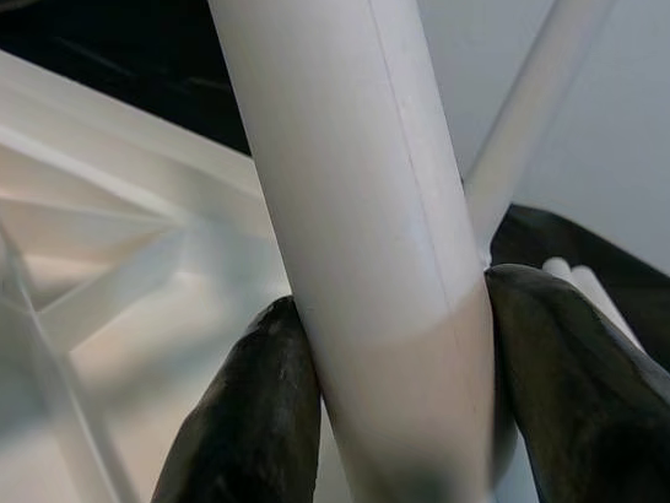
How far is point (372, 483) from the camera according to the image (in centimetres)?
8.5

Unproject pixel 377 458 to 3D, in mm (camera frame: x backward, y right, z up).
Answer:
(-82, 7, -34)

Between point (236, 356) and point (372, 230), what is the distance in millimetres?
28

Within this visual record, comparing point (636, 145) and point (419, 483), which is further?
point (636, 145)

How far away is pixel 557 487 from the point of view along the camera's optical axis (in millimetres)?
65

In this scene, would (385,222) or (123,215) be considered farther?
(123,215)

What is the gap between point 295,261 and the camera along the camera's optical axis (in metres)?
0.08

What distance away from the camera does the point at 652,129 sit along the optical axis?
0.47m

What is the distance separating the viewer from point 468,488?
0.08 m

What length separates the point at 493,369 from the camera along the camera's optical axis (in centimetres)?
8.1

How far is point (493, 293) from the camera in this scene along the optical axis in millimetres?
85

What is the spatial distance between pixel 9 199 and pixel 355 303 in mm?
223

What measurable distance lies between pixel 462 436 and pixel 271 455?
1.27 inches

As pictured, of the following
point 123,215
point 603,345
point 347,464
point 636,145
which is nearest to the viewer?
point 603,345

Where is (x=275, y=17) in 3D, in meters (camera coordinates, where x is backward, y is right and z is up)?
(-0.073, -0.009, 0.034)

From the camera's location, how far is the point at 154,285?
0.802 ft

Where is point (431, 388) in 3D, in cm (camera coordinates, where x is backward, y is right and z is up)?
(-7.7, 1.5, -2.1)

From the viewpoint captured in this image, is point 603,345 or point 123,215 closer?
point 603,345

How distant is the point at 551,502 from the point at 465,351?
2.4 centimetres

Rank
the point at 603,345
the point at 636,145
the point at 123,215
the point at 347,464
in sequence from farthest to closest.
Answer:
the point at 636,145 → the point at 123,215 → the point at 347,464 → the point at 603,345

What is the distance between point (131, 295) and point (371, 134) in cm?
18.9

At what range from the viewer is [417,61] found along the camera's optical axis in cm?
7.9

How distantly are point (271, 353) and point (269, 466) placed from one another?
0.02 m
